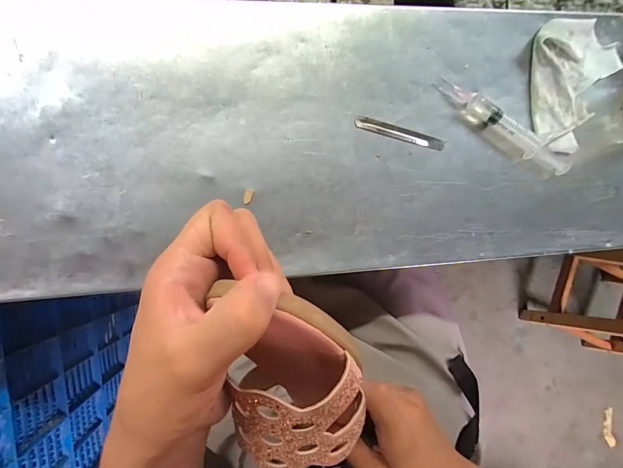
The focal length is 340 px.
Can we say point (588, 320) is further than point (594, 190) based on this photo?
Yes

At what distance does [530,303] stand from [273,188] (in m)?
1.223

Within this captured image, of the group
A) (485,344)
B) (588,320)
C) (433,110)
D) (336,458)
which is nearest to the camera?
(336,458)

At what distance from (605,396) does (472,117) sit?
140.5 cm

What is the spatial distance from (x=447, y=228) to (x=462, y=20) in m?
0.198

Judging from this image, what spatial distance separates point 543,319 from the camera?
1.077 meters

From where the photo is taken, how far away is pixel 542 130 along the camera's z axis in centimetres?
33.8

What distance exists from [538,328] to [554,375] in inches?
7.06

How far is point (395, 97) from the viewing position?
0.320 m

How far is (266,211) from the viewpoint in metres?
0.297

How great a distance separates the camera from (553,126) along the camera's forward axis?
33.9cm

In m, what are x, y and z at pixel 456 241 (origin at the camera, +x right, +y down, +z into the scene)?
(0.138, 0.007, 0.323)

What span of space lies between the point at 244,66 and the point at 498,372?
4.120 ft

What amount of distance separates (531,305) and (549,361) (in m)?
0.205

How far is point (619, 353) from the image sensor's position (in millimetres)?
1074

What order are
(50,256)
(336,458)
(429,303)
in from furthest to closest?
(429,303), (50,256), (336,458)

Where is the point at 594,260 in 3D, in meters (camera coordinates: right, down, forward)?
(0.997, 0.094, 1.195)

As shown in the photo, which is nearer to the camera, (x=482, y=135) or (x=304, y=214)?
(x=304, y=214)

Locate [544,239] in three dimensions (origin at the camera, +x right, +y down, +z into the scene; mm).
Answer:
(233, 6, 340)

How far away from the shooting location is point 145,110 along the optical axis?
286 millimetres

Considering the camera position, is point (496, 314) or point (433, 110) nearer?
point (433, 110)

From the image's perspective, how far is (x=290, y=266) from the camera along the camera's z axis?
0.983 feet

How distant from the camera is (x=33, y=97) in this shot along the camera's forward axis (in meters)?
0.271
